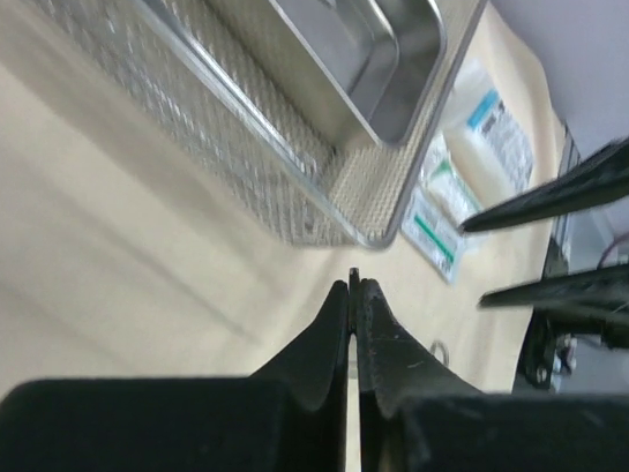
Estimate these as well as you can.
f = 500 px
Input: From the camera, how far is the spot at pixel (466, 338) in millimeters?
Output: 471 millimeters
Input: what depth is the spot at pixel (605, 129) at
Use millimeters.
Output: 728 millimeters
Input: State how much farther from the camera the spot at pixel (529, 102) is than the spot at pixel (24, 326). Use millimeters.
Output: 426 millimeters
